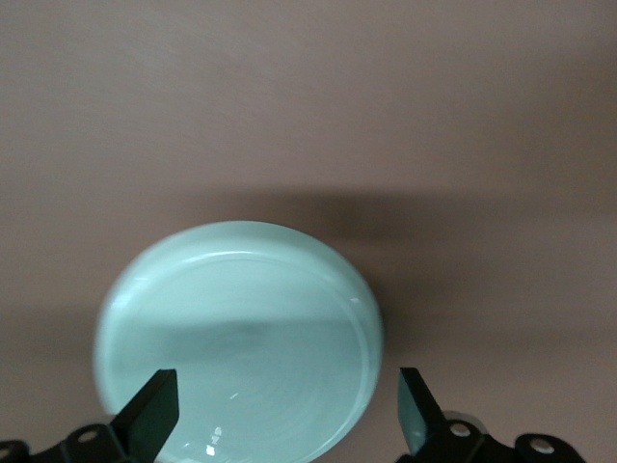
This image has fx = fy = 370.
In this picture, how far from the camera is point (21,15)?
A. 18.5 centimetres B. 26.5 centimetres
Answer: A
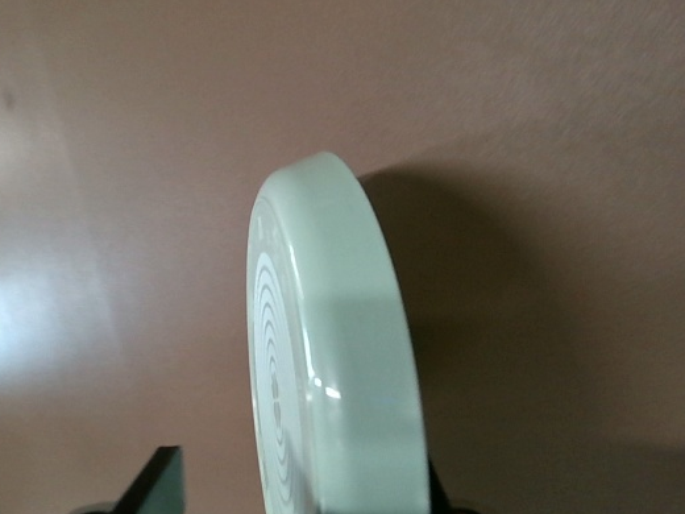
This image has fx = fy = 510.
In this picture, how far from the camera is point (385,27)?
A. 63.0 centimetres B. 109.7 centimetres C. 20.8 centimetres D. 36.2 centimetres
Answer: C
